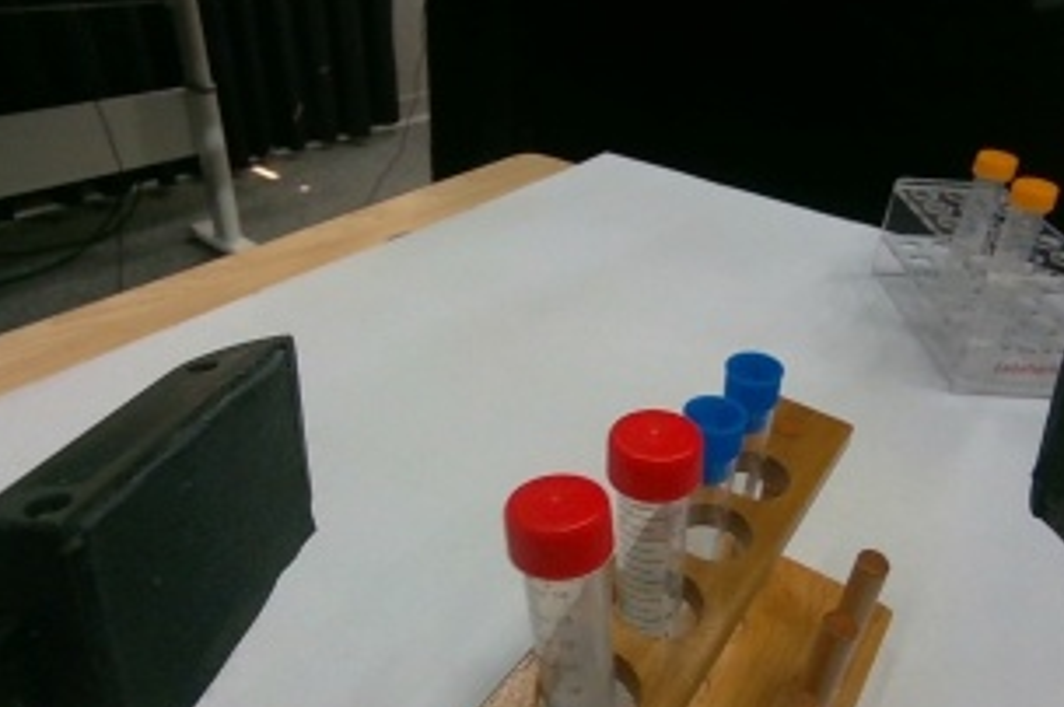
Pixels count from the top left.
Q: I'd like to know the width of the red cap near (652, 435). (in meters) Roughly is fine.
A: ~0.02 m.
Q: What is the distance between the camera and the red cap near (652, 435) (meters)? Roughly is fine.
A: ~0.17 m.
